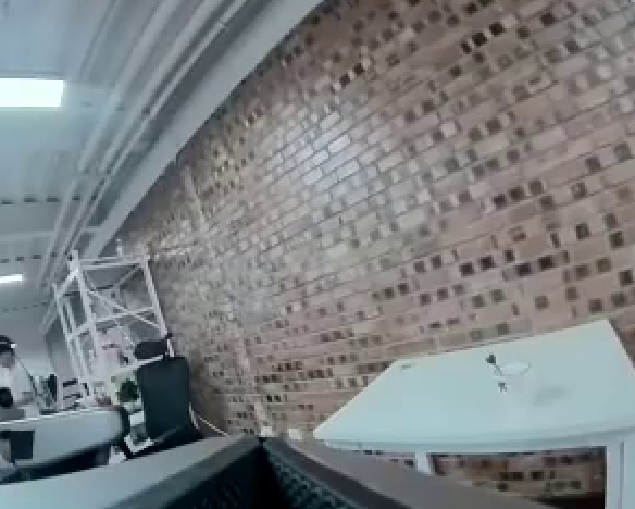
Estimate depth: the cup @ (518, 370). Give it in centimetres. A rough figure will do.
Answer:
64 cm
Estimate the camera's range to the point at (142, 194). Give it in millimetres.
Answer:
2468 mm
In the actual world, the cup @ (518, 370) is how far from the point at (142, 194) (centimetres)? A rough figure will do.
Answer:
273 cm
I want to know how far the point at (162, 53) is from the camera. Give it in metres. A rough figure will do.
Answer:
1.66 m
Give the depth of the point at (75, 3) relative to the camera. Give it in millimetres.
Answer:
1243 mm
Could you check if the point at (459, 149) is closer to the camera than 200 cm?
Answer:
Yes
